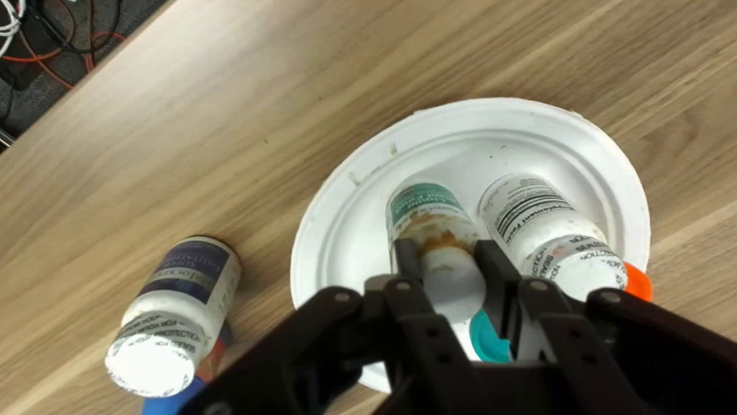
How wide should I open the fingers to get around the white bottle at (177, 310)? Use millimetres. around 44 mm
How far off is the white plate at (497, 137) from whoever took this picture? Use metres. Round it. around 0.23 m
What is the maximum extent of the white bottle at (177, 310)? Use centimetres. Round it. around 9 cm
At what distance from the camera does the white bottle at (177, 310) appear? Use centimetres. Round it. around 20 cm
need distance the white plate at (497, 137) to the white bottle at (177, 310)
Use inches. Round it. around 7 in
